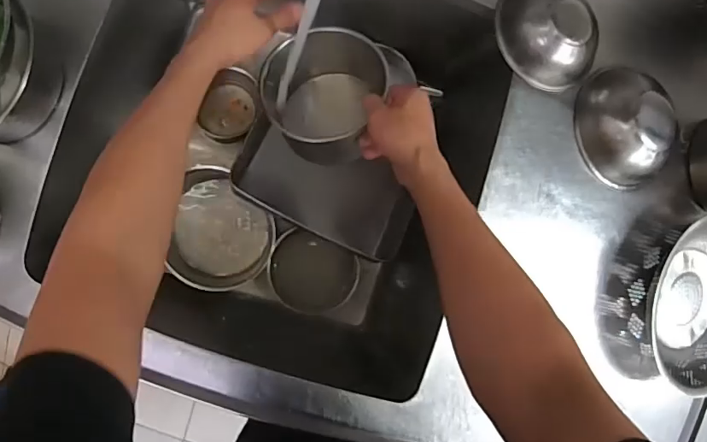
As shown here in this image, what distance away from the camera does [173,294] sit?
0.77 m

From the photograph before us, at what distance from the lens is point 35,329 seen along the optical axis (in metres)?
0.28

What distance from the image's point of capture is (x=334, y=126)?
28.48 inches

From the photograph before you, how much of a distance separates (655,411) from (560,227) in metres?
0.38

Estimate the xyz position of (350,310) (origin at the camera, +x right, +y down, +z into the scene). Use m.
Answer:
(-0.004, 0.159, 0.925)

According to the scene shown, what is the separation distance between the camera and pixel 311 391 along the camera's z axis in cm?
59.8

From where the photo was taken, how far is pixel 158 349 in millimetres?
573

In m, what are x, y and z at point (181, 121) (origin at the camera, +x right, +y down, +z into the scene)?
(-0.151, -0.085, 0.438)

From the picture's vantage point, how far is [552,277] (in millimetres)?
808

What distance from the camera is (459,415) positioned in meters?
0.63

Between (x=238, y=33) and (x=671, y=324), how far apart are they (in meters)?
0.73

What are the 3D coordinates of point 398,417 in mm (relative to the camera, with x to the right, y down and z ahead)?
(55, 243, 614)

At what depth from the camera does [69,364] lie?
27.3 cm

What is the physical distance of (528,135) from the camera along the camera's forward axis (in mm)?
632
